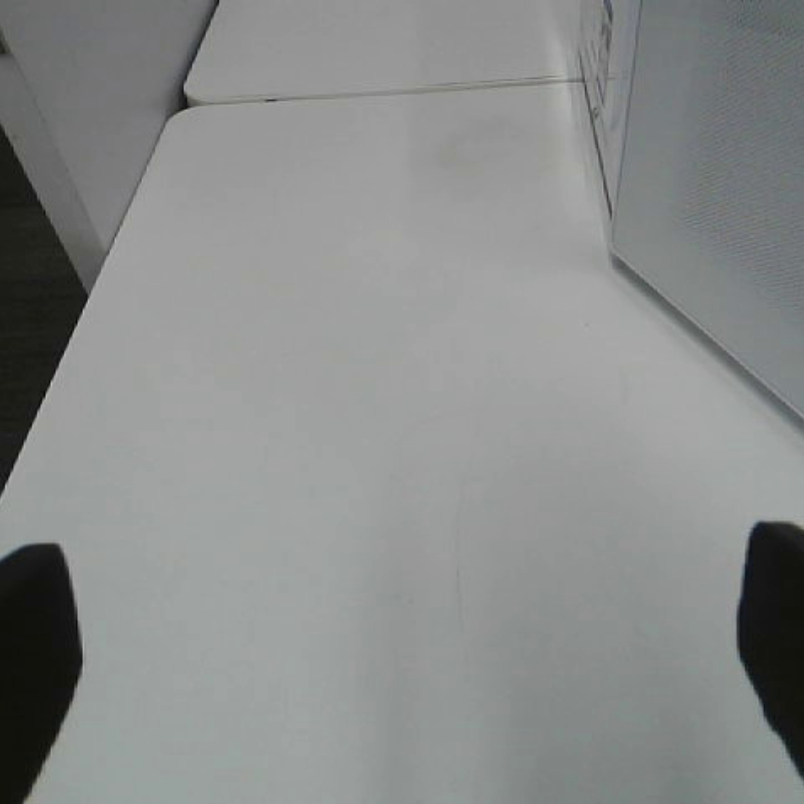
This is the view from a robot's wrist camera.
planar TCP move to the microwave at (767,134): 6.6 inches right, 1.5 inches up
approach-axis distance from the gripper tips to the microwave: 11.1 inches
